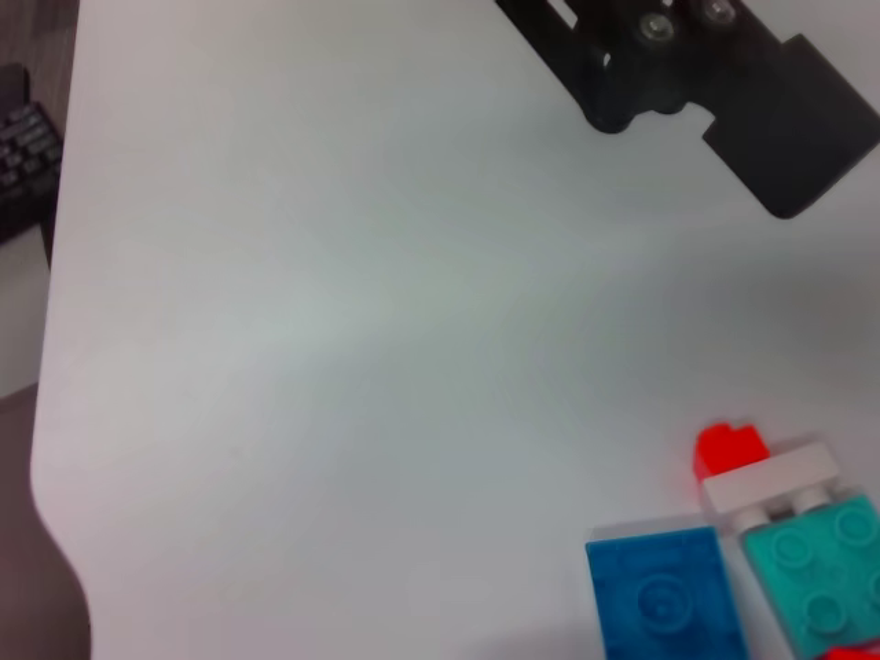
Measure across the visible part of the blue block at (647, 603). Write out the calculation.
Real span ≈ 3.1 cm
Opposite edges: (598, 610), (730, 592)
Apparent span = √((730 - 598)² + (610 - 592)²) = 133 px
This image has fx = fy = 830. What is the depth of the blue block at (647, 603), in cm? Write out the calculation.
Distance = focal length × real span / apparent span = 830 × 3.1 / 133 = 19.3 cm
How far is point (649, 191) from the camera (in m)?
0.280
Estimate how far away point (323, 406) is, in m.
0.260
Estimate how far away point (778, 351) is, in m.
0.240
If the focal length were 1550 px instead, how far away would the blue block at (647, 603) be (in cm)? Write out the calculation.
Distance = focal length × real span / apparent span = 1550 × 3.1 / 133 = 36.1 cm
